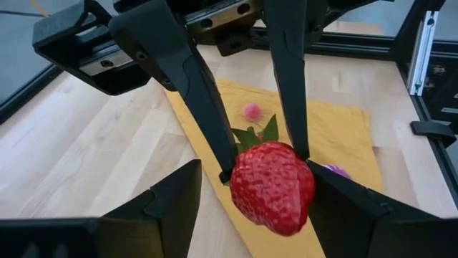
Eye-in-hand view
Please tell me the depth of the red strawberry near x=273, y=183 as seen from the camera. Answer in centimeters. 7.8 centimeters
Tell me the width of the red strawberry near x=273, y=183 in the real world. Answer in centimeters. 2.9 centimeters
